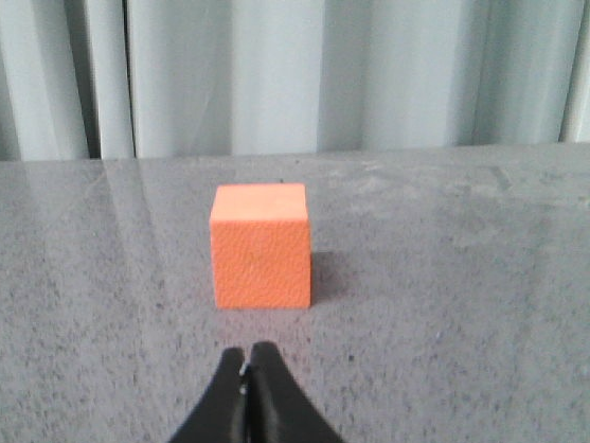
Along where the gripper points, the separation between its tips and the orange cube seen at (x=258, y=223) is 19 centimeters.
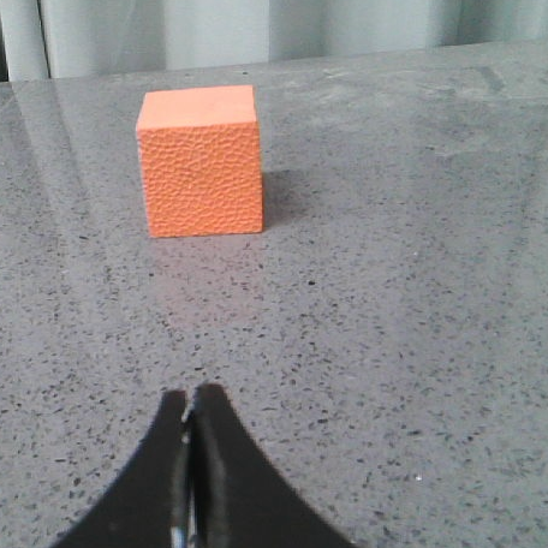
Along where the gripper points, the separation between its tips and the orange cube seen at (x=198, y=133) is 19 centimeters.
